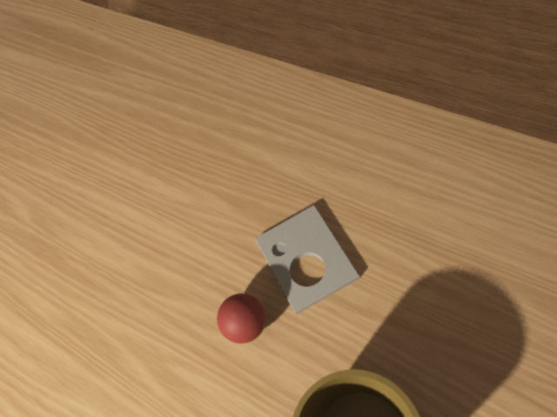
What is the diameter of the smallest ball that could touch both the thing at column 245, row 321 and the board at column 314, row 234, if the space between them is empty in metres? 0.023
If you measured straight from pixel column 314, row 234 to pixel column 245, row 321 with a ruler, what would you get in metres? 0.107
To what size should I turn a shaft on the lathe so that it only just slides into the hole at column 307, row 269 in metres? 0.033
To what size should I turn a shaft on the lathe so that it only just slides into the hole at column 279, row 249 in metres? 0.014
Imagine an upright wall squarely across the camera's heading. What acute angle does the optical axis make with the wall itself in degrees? 28
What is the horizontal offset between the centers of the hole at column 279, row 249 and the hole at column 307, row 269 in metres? 0.034
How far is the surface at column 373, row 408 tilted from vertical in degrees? 90
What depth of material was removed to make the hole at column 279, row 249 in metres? 0.004
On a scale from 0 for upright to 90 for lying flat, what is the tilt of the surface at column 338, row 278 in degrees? 90
